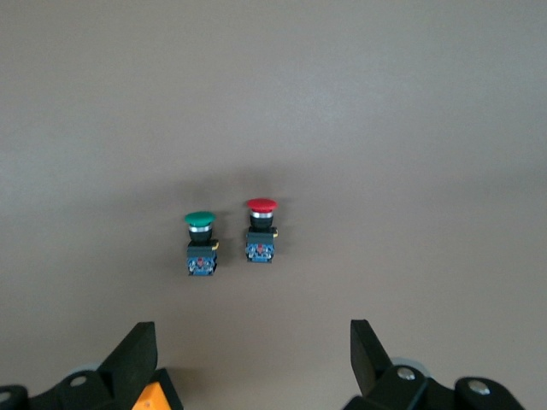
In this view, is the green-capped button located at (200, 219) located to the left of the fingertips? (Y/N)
Y.
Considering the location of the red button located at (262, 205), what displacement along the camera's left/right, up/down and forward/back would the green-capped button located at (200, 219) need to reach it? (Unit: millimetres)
78 mm to the right, 18 mm up, 1 mm back.
